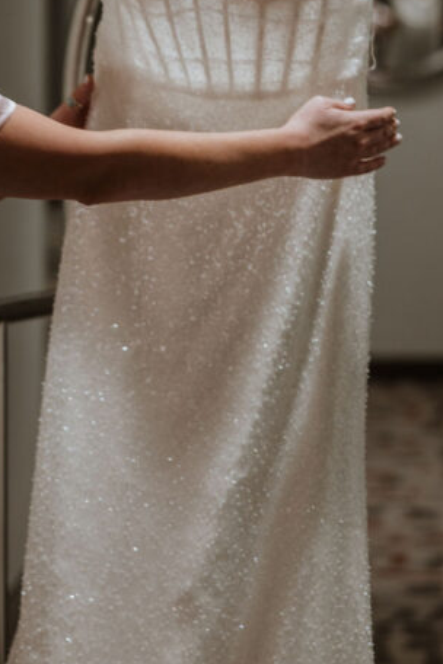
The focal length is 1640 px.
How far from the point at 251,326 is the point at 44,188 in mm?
430

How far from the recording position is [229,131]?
1852 mm

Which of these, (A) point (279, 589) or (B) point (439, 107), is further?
(B) point (439, 107)

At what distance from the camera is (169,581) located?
1896mm

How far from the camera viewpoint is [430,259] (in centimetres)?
727

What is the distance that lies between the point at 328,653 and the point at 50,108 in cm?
329

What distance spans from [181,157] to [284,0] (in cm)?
31

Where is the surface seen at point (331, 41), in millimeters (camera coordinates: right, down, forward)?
(122, -322, 1806)

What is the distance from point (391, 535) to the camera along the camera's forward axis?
4948 millimetres

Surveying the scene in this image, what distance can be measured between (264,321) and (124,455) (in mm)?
232

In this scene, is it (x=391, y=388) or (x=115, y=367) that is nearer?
(x=115, y=367)

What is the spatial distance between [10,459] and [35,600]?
70.9 inches

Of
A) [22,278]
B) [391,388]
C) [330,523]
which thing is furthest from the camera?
[391,388]

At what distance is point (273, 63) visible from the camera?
6.00 ft

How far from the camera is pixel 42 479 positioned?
6.32 feet

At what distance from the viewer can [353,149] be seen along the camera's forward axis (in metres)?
1.63

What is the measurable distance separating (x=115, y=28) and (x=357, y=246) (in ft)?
1.24

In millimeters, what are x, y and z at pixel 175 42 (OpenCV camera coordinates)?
(-52, -331, 1859)

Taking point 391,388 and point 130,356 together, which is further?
point 391,388

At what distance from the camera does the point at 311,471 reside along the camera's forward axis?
1855 millimetres

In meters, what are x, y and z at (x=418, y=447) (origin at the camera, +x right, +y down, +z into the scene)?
(0.73, 0.43, 6.17)

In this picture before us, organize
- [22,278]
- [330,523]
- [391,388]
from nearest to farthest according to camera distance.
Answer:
[330,523], [22,278], [391,388]

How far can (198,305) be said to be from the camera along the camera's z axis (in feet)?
6.24
